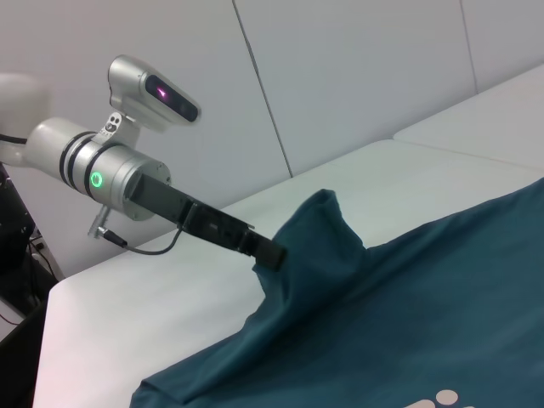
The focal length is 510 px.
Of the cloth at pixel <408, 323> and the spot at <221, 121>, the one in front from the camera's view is the cloth at pixel <408, 323>.
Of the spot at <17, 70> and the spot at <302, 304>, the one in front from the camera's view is the spot at <302, 304>.
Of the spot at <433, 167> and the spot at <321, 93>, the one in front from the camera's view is the spot at <433, 167>.
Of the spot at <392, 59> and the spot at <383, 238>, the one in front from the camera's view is the spot at <383, 238>.
